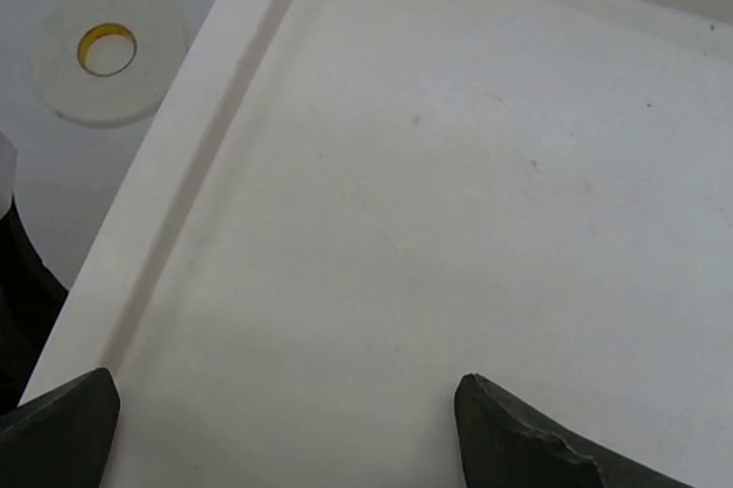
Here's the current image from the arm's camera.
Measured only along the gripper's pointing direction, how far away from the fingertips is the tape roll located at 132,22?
Estimated 14.3 inches.

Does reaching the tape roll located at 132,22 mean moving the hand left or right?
Pretty sure it's left.

